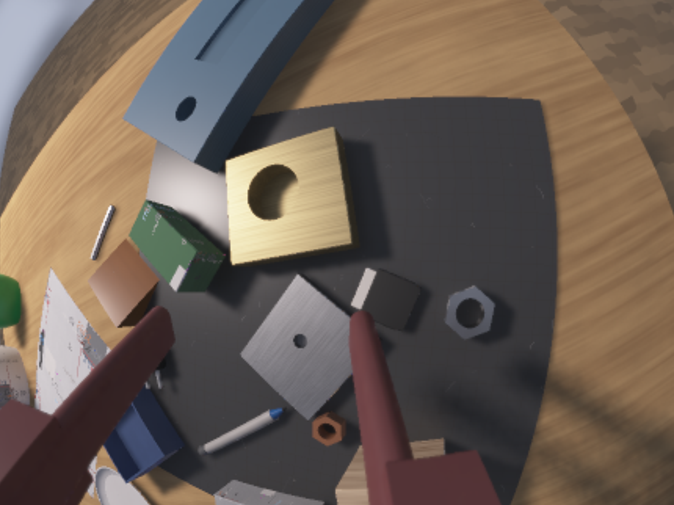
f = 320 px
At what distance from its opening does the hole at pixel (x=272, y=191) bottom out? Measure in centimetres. 1.8 cm.
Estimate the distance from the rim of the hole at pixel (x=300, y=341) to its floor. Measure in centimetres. 0.5 cm.
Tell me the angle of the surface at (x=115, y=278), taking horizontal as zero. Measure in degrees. 26 degrees.
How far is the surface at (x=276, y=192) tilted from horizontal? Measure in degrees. 0 degrees.
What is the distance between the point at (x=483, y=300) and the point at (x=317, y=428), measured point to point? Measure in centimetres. 12.8 cm.
